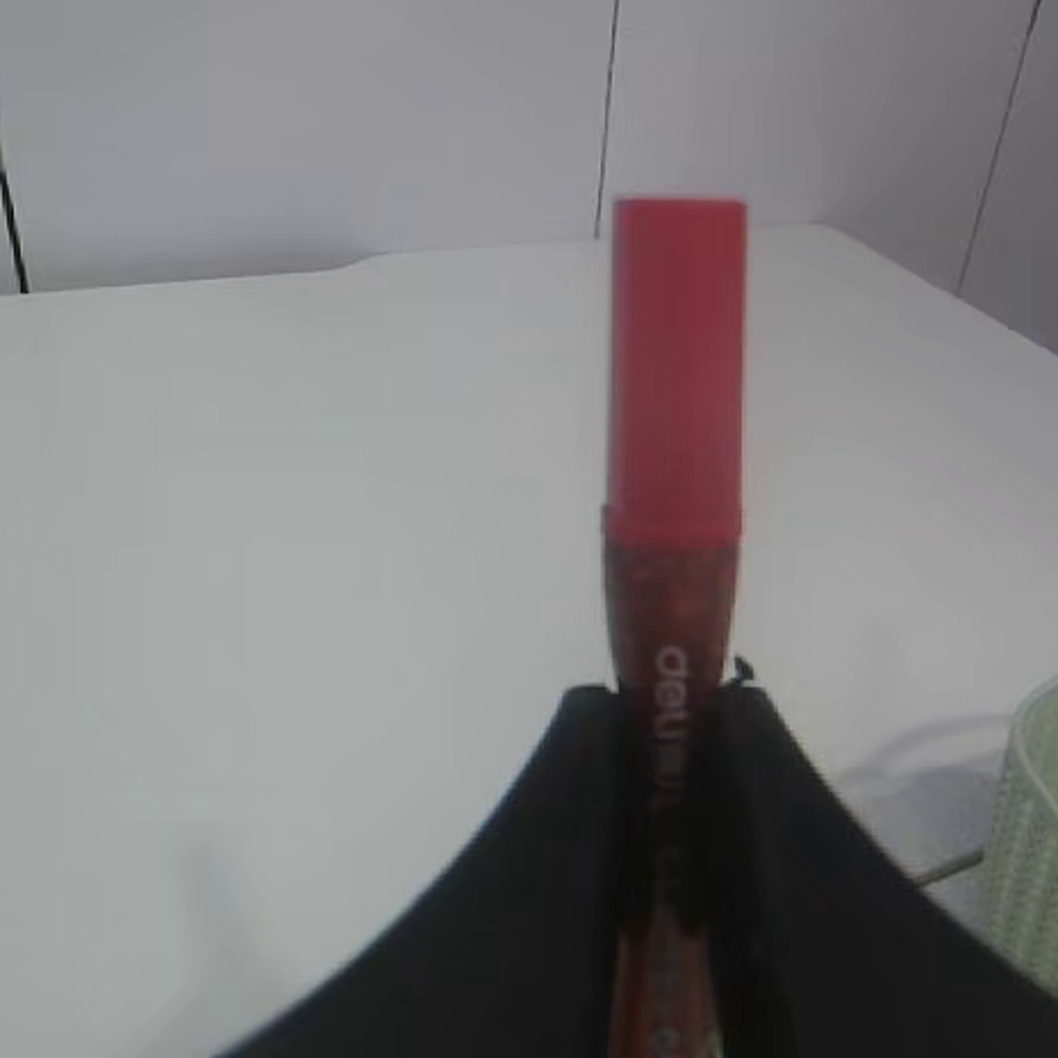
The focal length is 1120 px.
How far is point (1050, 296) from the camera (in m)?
1.122
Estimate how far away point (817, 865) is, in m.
0.083
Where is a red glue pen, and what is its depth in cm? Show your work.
Location: (672, 517)
Endpoints: (611, 627), (727, 630)
Apparent span = √((727 - 611)² + (630 - 627)²) = 116 px
Real span ≈ 1.1 cm
Distance from the camera = focal length × real span / apparent span = 1120 × 1.1 / 116 = 10.6 cm
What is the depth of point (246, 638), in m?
0.444
